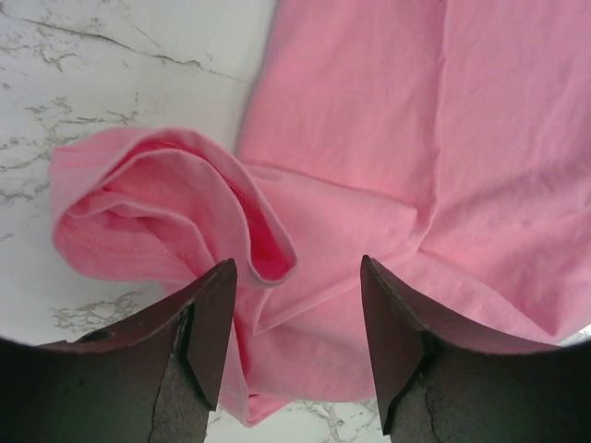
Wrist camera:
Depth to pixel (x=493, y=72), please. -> Roughly 23.0 cm.
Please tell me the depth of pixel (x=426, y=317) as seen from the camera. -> About 8.7 cm.
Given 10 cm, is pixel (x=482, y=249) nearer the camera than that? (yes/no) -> no
